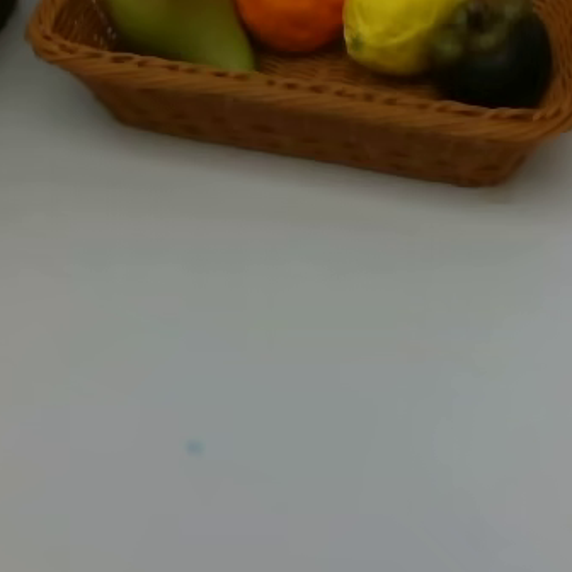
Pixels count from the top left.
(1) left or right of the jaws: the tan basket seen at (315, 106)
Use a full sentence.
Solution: Relative to the end effector, the tan basket falls on the right.
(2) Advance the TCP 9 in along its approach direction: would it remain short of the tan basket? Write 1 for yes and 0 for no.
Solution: 1
